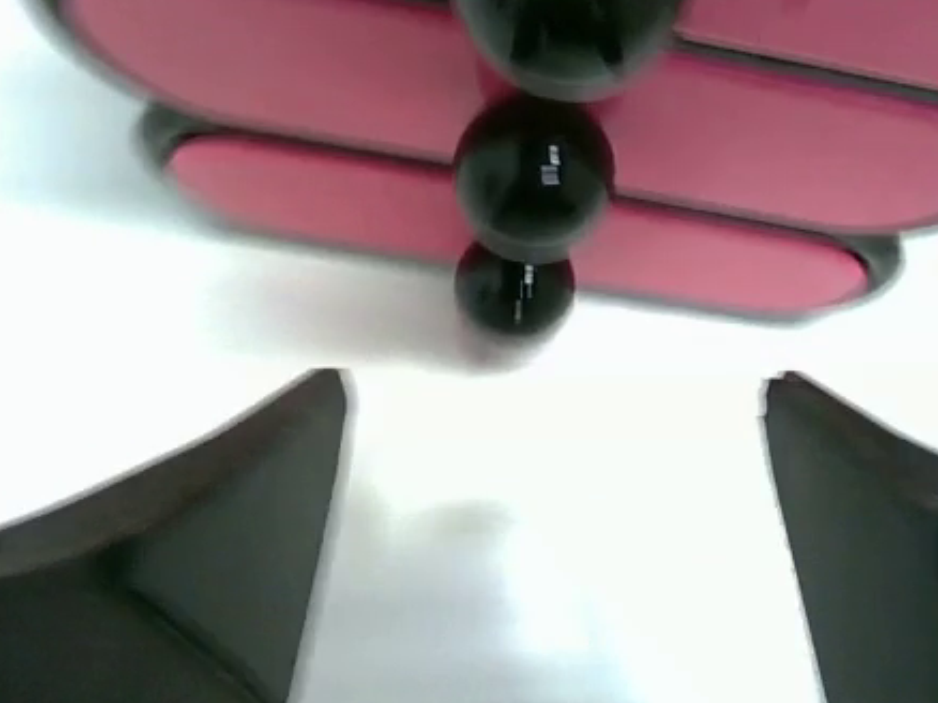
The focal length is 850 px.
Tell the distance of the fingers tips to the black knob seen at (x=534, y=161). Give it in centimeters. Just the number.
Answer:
4.1
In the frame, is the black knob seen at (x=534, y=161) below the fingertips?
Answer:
no
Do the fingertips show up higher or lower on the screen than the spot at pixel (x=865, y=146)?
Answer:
lower
